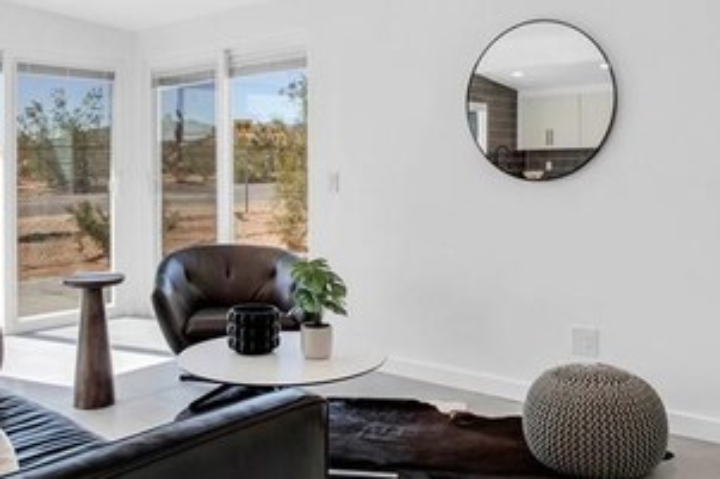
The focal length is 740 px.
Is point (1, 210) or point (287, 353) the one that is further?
point (1, 210)

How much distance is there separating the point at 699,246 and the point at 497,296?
41.2 inches

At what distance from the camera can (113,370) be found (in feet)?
13.3

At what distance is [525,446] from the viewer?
313cm

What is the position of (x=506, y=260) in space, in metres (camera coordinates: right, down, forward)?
(0.77, 0.10, 3.89)

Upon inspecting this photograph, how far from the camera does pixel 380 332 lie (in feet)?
14.7

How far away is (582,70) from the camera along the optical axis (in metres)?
3.55

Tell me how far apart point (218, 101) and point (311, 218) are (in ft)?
4.36

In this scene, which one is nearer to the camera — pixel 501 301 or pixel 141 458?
pixel 141 458

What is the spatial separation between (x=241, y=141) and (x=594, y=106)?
2703mm

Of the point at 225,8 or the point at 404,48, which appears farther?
the point at 225,8

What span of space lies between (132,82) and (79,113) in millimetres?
523

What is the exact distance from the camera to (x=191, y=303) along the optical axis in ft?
12.8

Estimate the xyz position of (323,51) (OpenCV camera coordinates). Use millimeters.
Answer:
(-236, -1201, 4600)

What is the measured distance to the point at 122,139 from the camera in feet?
19.4

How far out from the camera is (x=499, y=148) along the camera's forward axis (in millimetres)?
3853

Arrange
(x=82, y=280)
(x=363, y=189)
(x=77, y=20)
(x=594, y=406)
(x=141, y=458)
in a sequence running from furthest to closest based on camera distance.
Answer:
(x=77, y=20) > (x=363, y=189) > (x=82, y=280) > (x=594, y=406) > (x=141, y=458)

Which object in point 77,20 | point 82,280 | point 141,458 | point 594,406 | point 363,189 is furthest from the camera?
point 77,20

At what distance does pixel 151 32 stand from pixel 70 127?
995mm

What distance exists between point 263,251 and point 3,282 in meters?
2.28

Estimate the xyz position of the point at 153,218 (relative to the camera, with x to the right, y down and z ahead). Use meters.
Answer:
(-1.68, -0.19, 5.95)

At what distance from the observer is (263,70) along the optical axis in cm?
511

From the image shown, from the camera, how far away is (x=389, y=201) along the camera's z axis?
14.3ft
